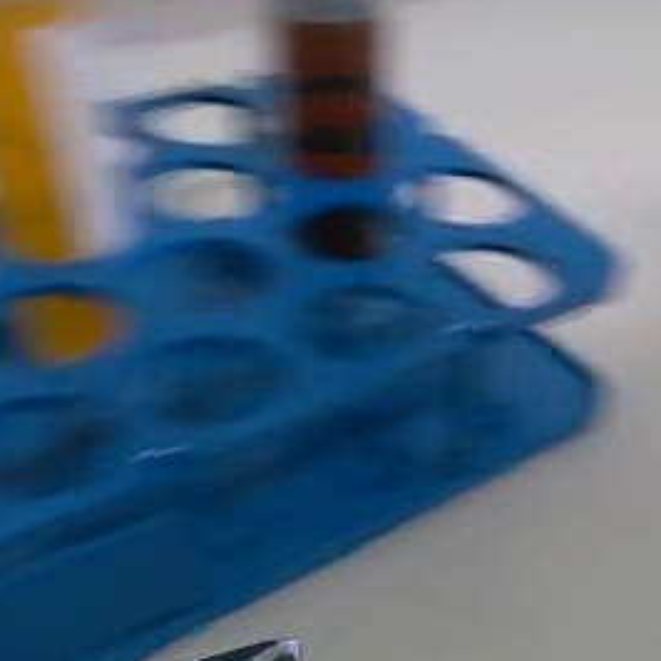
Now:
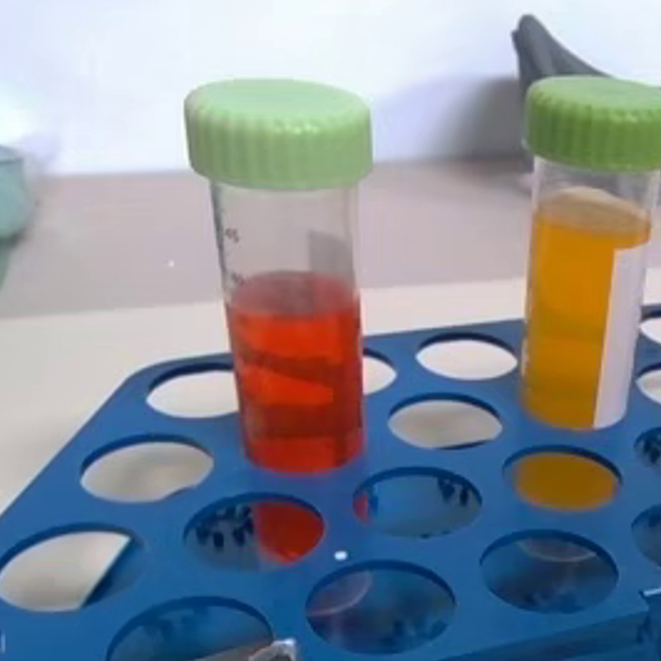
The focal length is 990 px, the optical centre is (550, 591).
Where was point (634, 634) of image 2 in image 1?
[160, 501]
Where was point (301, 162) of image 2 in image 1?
out of view
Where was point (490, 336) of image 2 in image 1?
out of view
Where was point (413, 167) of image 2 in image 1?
out of view
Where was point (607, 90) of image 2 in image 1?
out of view
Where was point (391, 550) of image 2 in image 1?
out of view
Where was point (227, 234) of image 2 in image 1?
out of view
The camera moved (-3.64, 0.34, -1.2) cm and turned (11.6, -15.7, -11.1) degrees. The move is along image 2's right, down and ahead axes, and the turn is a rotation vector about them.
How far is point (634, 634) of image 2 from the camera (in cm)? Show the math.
Same point in image 1: (160, 501)
Lens distortion: small
Corrected for the turn = (160, 501) rotated by (-11.6, 15.7, 11.1) degrees = (453, 658)
Parallax in x = 453 - 634 = -181 px
Pixels from centre = 453 - 550 = -97 px
Depth = (focal length * move right - pixels from centre * move ahead) / parallax = (990 * (-3.64) - (-97) * (-1.2)) / (-181) = (-3603.6 - 116.4) / (-181) = -3720 / (-181) = 20.6 cm
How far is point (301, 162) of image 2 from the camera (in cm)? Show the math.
Same point in image 1: out of view, so can't triangulate
Estimated depth: about 17.7 cm
